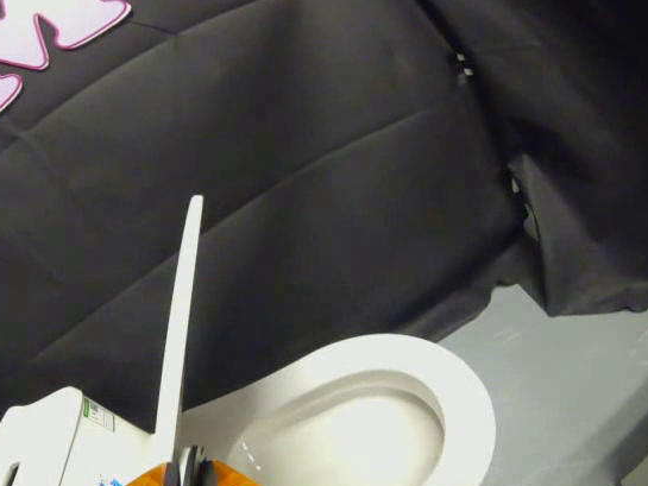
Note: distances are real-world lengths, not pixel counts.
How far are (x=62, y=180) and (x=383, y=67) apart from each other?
0.670m

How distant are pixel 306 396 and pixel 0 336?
610 mm

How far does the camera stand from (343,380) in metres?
0.522

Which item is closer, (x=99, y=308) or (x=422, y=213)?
(x=99, y=308)

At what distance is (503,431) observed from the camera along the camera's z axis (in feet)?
1.969

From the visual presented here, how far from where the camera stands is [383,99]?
756mm

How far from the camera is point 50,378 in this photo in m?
0.612

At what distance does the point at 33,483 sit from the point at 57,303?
0.421 m

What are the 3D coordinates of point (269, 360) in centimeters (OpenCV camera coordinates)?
(-11.3, 29.6, 81.9)

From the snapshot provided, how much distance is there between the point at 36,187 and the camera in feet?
1.757

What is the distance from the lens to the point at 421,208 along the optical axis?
86.5 centimetres

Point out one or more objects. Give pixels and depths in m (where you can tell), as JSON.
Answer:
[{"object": "tank", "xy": [25, 472], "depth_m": 0.282}, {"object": "bowl", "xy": [358, 448]}, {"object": "seat", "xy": [471, 424], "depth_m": 0.364}, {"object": "lid", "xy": [180, 329]}]

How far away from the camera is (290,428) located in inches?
20.46

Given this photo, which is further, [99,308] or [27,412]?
[99,308]

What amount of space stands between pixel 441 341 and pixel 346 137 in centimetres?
57.0

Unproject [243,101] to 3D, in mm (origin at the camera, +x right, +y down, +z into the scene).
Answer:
(-122, -294, 652)

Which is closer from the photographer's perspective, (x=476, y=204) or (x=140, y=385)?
(x=140, y=385)

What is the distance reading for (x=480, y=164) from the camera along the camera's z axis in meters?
0.909
